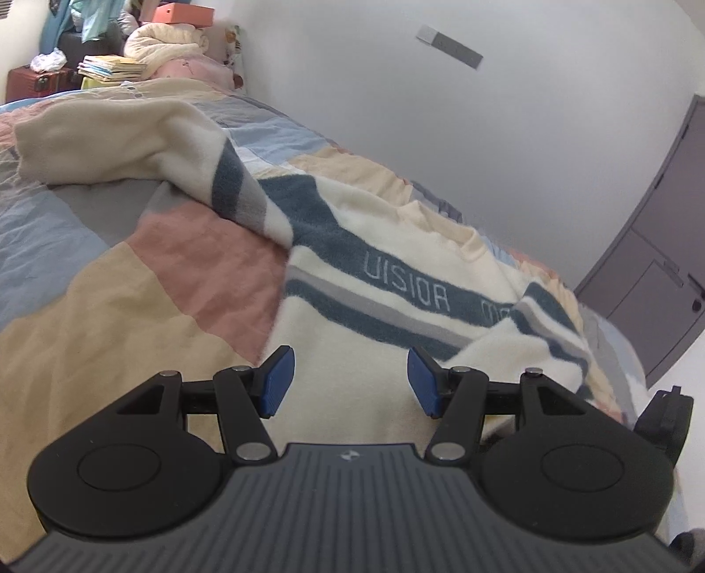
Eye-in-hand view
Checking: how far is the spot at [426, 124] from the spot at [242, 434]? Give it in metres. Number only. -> 1.744
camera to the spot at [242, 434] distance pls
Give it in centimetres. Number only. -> 6.6
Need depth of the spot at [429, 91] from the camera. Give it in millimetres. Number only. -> 1455
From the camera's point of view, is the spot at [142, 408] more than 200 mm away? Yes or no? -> No.
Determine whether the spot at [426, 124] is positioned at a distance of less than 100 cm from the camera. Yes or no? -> No.
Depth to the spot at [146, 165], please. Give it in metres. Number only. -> 0.348
